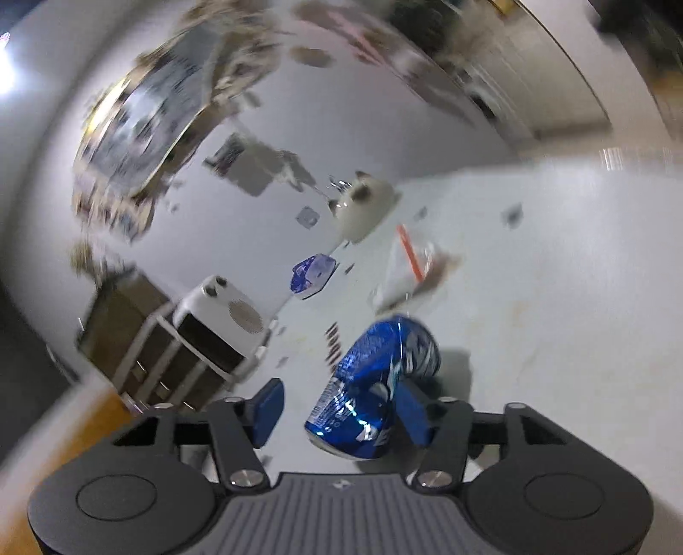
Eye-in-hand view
Input: Quick one: depth of the spot at pixel (343, 62) (cm)? Reply in plain English.
Output: The depth of the spot at pixel (343, 62) is 74.5 cm.
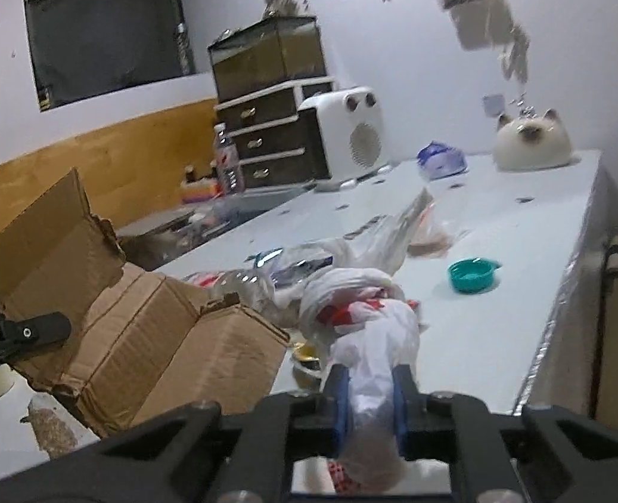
Input: Quick one: depth of the spot at pixel (497, 278) (cm)? Reply in plain English.
Output: The depth of the spot at pixel (497, 278) is 43.2 cm.
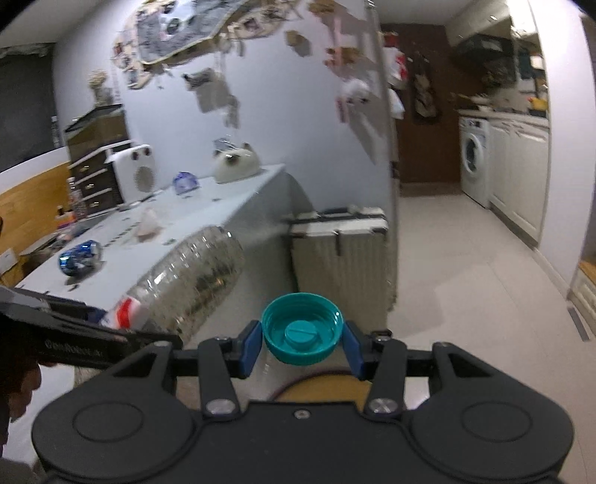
Input: Quick one: depth of the spot at pixel (398, 30) (cm)? Reply in plain English.
Output: The depth of the spot at pixel (398, 30) is 206.2 cm.
